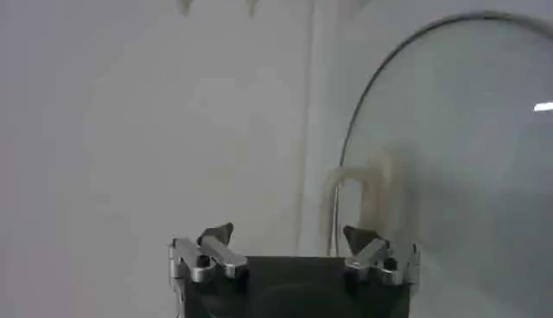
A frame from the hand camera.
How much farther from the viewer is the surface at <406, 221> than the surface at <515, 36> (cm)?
Roughly 9.2 centimetres.
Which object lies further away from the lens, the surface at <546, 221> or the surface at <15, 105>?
The surface at <15, 105>.
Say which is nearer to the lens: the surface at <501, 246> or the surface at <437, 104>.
The surface at <501, 246>.
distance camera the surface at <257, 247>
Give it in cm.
Roughly 59.0 centimetres.
